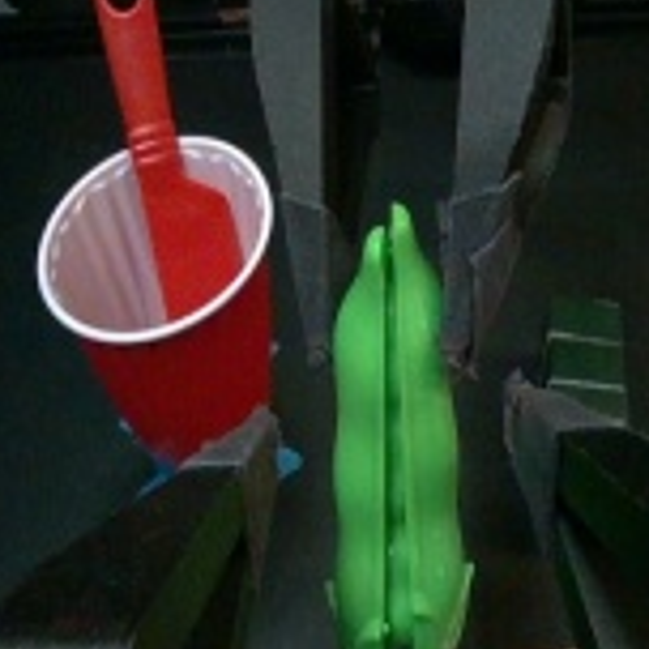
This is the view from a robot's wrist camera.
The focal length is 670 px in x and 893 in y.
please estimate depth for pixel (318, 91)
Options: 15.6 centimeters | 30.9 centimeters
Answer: 15.6 centimeters
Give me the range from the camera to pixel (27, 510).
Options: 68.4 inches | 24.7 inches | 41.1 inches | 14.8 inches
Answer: 14.8 inches
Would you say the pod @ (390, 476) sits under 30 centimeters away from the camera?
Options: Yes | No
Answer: Yes
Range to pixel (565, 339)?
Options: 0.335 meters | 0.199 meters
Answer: 0.335 meters
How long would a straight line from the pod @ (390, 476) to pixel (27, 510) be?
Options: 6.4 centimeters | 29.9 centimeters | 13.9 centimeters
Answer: 29.9 centimeters
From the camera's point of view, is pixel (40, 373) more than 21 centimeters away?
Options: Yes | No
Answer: Yes
